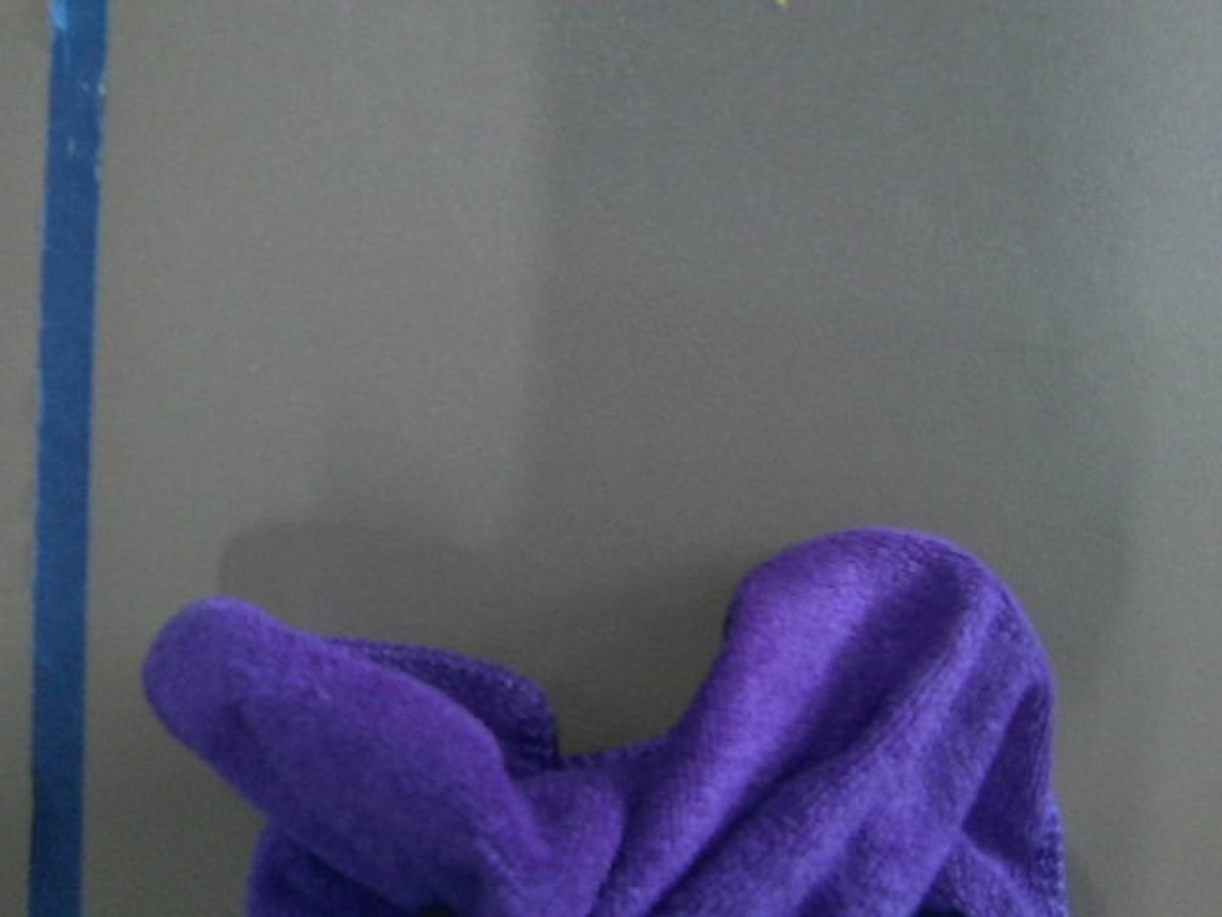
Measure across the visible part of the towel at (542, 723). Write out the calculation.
Actual span ~ 14.7 cm
Opposite edges: (165, 723), (1051, 723)
Span in pixels = 1051 - 165 = 886 px
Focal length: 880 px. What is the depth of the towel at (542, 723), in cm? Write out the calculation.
Depth = focal length * actual span / span in pixels = 880 * 14.7 / 886 = 14.6 cm
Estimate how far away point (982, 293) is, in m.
0.165
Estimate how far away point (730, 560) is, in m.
0.169
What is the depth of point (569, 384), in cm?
16.5
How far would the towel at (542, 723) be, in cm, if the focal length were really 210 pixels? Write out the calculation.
Depth = focal length * actual span / span in pixels = 210 * 14.7 / 886 = 3.5 cm
